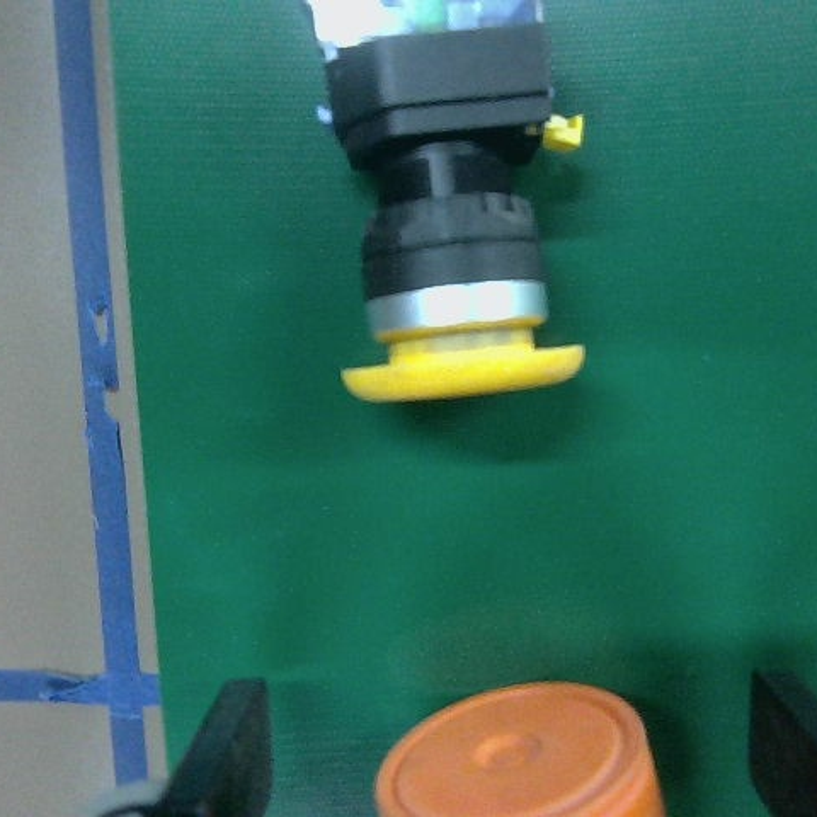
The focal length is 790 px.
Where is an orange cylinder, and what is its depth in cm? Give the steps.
Pixel: (514, 756)
Edge pixels: (392, 749), (651, 749)
Size in pixels = 651 − 392 = 259 px
Actual size ≈ 4.6 cm
Depth = focal length × actual size ÷ size in pixels = 790 × 4.6 ÷ 259 = 14.0 cm
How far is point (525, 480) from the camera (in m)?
0.14
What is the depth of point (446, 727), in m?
0.14
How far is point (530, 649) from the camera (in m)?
0.15
